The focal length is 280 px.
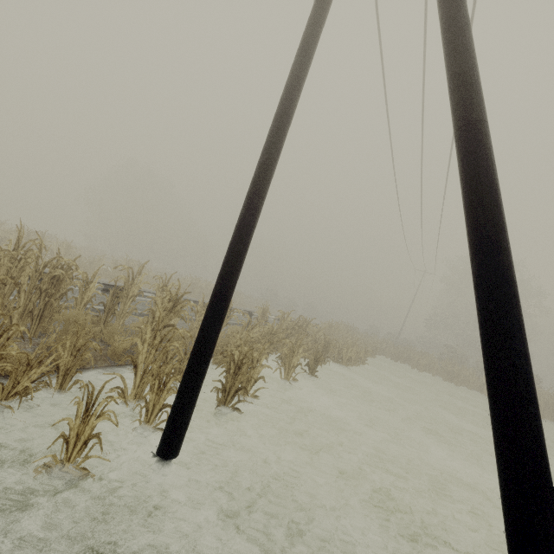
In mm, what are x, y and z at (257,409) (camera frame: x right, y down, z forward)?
(-503, 3431, 7152)

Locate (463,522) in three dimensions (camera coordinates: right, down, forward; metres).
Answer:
(3.43, 4.51, 5.09)

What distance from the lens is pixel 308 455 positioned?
566 cm

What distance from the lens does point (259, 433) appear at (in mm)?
5914

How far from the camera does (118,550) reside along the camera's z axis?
8.77 feet

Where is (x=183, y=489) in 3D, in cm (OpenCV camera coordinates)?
(-125, 282, 368)

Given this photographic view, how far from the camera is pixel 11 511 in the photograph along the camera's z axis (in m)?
2.70

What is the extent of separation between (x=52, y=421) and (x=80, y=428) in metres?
1.67

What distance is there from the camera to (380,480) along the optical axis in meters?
5.62

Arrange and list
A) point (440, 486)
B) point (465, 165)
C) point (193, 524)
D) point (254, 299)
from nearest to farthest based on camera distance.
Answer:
1. point (465, 165)
2. point (193, 524)
3. point (440, 486)
4. point (254, 299)

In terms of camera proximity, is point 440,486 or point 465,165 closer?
point 465,165

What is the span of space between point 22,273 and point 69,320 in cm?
116

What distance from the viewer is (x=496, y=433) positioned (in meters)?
1.86

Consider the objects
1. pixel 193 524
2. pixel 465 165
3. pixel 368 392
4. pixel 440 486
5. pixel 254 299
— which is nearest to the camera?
pixel 465 165

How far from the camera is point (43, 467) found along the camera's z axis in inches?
129

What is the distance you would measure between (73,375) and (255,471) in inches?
130

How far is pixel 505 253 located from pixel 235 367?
4.82 meters

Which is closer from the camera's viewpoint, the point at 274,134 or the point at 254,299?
the point at 274,134

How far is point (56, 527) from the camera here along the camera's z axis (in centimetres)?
269

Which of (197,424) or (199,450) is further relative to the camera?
(197,424)

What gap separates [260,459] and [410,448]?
5.26 metres
